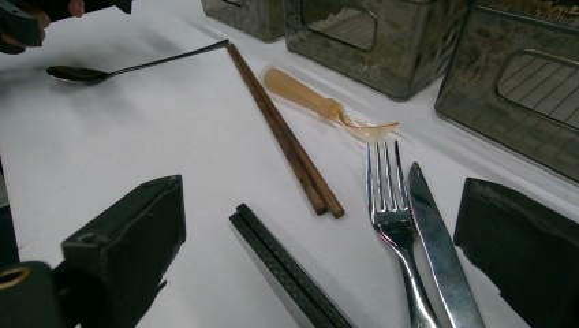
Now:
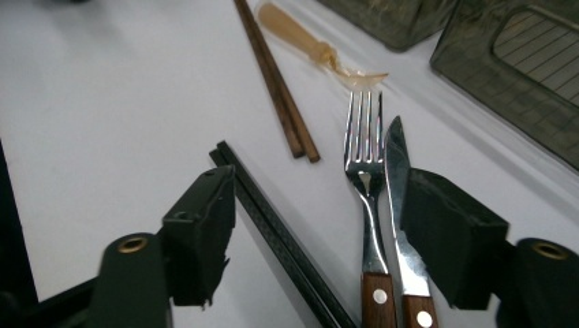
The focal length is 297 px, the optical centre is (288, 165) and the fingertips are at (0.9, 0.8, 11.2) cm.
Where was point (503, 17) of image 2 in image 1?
[502, 61]
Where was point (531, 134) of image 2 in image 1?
[554, 168]
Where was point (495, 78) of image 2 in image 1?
[502, 116]
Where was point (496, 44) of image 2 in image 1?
[498, 85]
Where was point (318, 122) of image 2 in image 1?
[337, 176]
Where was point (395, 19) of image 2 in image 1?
[393, 72]
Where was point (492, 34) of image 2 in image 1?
[494, 77]
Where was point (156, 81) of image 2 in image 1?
[169, 149]
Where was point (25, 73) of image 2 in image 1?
[42, 152]
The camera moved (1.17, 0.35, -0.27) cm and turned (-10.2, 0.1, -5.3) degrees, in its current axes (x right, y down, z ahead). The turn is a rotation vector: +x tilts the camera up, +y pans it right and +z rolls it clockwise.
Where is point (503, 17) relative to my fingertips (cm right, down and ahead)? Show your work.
Match in image 1: (502, 61)
Lens distortion: small
Without the rotation = (502, 61) rotated by (10.2, -0.1, 5.3) degrees = (530, 20)
Disparity in x = 530 − 503 = 27 px
Pixels from centre = 530 − 288 = 242 px
Depth = (focal length × move right − pixels from centre × move ahead) ÷ disparity = (297 × 1.17 − 242 × (-0.27)) ÷ 27 = (347.49 − (-65.34)) ÷ 27 = 412.83 ÷ 27 = 15.3 cm
Right of the camera = (x − centre x) × depth ÷ focal length = (503 − 288) × 15.3 ÷ 297 = 11.1 cm
Down from the camera = (y − centre y) × depth ÷ focal length = (17 − 165) × 15.3 ÷ 297 = -7.6 cm
From the fingertips = (right, down, depth) − fingertips = (11.1, -7.6, 15.3) − (0.9, 0.8, 11.2) = (10.2, -8.4, 4.1) cm
Between the fingers? no
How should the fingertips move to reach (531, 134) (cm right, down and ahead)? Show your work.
Match in image 1: (554, 168)
Lens distortion: small
Without the rotation = (554, 168) rotated by (10.2, -0.1, 5.3) degrees = (556, 140)
Disparity in x = 556 − 531 = 25 px
Pixels from centre = 556 − 288 = 268 px
Depth = (focal length × move right − pixels from centre × move ahead) ÷ disparity = (297 × 1.17 − 268 × (-0.27)) ÷ 25 = (347.49 − (-72.36)) ÷ 25 = 419.85 ÷ 25 = 16.8 cm
Right of the camera ≈ 13.9 cm
Down from the camera ≈ -1.7 cm
From the fingertips = (right, down, depth) − fingertips = (13.9, -1.7, 16.8) − (0.9, 0.8, 11.2) = (13.0, -2.5, 5.6) cm
Between the fingers? no
